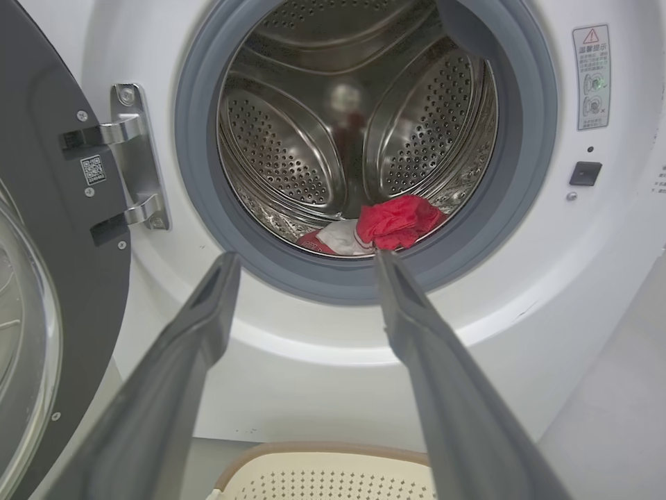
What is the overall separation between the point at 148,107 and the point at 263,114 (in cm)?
38.6

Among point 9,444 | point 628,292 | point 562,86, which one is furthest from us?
point 628,292

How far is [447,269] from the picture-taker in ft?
1.222

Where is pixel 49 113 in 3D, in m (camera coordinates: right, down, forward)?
(-0.193, -0.093, 0.215)

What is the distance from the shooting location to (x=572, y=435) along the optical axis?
1.993 ft

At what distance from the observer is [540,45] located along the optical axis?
0.260 m

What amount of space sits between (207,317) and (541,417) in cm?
55.7

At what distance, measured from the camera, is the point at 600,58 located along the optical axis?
26.5 cm

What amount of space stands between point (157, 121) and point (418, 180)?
546mm

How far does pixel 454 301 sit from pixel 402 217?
117mm

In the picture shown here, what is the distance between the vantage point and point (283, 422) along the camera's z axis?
506 mm

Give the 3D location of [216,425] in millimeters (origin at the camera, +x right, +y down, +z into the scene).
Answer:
(-178, 267, 517)

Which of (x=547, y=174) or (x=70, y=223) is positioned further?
(x=547, y=174)

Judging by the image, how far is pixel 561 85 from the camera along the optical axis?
0.277 metres

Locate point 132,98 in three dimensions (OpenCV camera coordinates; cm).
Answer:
(-17.4, -13.1, 28.1)

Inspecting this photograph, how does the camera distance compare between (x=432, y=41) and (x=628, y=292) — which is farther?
(x=432, y=41)

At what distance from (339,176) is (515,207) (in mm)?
427

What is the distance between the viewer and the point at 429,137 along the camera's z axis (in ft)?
2.230

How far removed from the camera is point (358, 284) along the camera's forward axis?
39.8 cm

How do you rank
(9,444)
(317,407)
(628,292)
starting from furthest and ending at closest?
(317,407)
(628,292)
(9,444)

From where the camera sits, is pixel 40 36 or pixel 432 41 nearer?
pixel 40 36

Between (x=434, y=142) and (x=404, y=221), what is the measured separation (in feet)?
1.084

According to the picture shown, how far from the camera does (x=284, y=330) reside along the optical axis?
42.9cm
